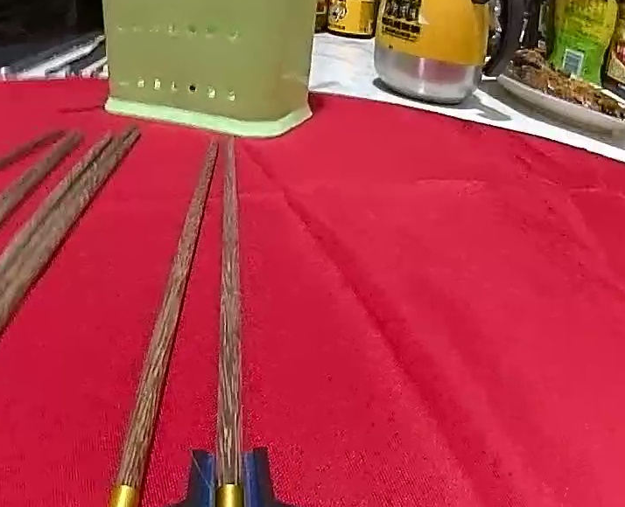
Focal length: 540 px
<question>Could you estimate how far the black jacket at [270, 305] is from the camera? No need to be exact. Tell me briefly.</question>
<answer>The camera can't see the black jacket from here.</answer>
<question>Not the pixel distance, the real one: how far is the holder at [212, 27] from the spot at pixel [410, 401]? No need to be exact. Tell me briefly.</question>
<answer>They're about 25 centimetres apart.</answer>
